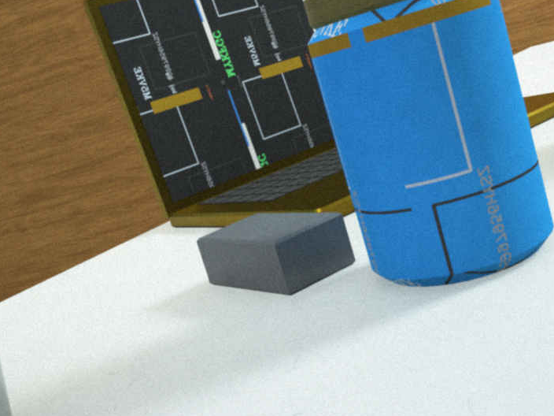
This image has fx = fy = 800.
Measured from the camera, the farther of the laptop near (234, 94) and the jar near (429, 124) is the laptop.
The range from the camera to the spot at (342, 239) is 40 centimetres.
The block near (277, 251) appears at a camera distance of 38 centimetres.
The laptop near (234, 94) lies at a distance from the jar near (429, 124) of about 43 centimetres.
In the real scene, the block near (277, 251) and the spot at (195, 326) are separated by 5 centimetres, point to point.
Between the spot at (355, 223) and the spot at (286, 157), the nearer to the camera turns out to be the spot at (355, 223).
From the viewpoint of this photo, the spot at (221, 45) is 72 centimetres away.
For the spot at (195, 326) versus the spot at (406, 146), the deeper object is the spot at (195, 326).
